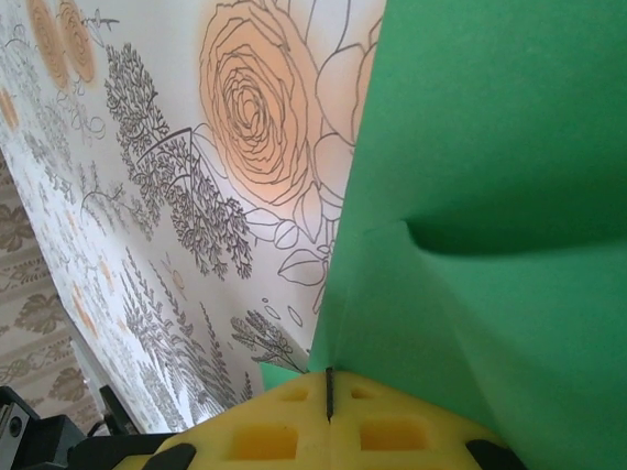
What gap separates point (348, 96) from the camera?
0.208 feet

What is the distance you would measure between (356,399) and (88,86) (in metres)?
0.147

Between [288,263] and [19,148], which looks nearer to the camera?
[288,263]

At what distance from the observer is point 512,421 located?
0.060m

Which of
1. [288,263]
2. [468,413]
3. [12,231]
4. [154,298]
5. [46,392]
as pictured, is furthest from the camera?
[46,392]

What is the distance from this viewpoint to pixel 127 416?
45.3cm

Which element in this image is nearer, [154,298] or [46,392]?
[154,298]

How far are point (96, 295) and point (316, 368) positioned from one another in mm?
277

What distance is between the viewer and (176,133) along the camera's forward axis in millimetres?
114

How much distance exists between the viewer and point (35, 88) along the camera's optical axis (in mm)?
228

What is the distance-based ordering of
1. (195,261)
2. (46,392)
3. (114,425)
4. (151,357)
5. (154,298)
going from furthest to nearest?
(46,392) → (114,425) → (151,357) → (154,298) → (195,261)

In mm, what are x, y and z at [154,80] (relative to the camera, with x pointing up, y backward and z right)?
(41, -113, -42)

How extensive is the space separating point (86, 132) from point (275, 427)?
0.162 metres

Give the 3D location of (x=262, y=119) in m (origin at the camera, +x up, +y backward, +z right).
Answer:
(0.022, -0.082, -0.010)

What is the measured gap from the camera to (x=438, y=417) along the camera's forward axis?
0.069 m

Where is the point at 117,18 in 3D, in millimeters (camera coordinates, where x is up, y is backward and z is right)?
(59, -117, -54)

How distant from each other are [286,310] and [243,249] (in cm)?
1.9

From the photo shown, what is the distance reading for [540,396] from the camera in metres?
0.055

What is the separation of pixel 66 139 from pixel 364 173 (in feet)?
0.668

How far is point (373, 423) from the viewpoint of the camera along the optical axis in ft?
0.230

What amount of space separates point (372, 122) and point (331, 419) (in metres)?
0.047

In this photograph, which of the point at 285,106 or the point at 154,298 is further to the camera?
the point at 154,298

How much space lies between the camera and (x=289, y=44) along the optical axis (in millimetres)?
69
